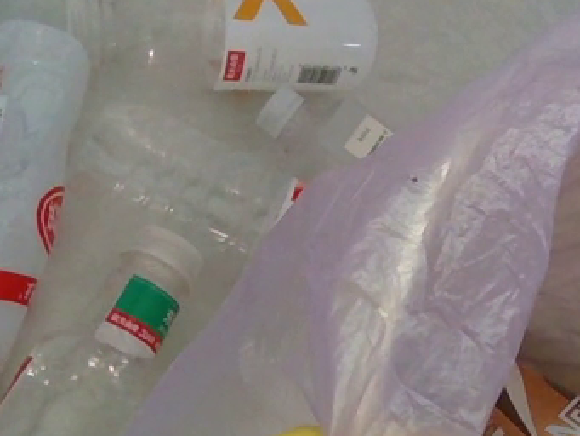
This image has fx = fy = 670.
1. How far away from the viewer does the point at (186, 157) sit?
Approx. 16.5 inches.
2. How much more distant than the point at (517, 99) is the point at (300, 22)?
Approx. 12.0 inches.
3. Estimate the camera's range to the point at (53, 246).
Approx. 14.8 inches.
